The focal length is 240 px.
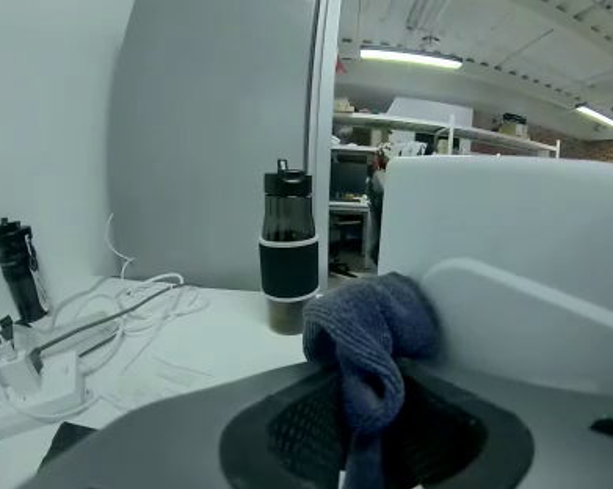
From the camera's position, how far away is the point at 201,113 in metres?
0.502

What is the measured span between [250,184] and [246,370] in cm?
39.0

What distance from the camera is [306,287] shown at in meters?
0.365

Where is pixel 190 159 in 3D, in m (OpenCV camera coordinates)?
(-0.272, -0.192, 0.530)

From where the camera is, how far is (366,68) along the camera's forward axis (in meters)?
2.884

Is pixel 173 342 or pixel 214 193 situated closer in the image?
pixel 173 342

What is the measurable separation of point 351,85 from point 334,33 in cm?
324.6

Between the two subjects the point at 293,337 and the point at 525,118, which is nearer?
the point at 293,337

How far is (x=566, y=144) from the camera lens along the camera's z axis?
8.100 ft

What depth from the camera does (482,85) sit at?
2539mm

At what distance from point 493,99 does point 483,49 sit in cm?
93.2

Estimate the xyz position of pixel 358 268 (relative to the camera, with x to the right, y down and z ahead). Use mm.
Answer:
(559, 269, 2550)

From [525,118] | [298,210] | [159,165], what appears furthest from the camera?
[525,118]

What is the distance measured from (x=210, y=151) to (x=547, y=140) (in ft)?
16.600

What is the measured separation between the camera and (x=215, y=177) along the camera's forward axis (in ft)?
1.776

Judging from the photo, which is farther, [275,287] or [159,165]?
[159,165]

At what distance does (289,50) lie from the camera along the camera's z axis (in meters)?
0.464

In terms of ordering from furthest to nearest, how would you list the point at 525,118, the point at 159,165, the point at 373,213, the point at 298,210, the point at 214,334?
the point at 525,118, the point at 373,213, the point at 159,165, the point at 214,334, the point at 298,210

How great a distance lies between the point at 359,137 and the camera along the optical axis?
10.971ft

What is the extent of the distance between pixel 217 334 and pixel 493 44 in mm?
3712

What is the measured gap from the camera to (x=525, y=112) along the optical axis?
243.8 centimetres

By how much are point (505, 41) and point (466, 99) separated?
109.4 cm

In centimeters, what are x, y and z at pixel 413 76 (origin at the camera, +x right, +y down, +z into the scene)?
(142.4, -249.0, 277.6)
